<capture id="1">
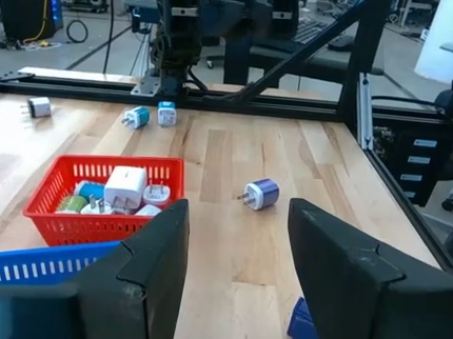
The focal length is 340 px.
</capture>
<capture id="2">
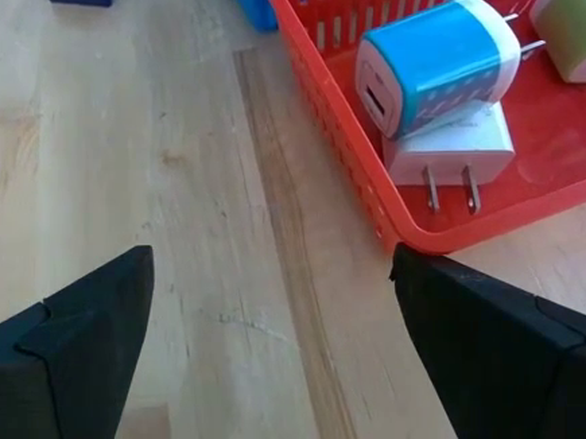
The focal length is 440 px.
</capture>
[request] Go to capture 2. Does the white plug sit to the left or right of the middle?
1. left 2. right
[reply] 2.
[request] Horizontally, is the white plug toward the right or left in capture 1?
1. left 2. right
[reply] 1.
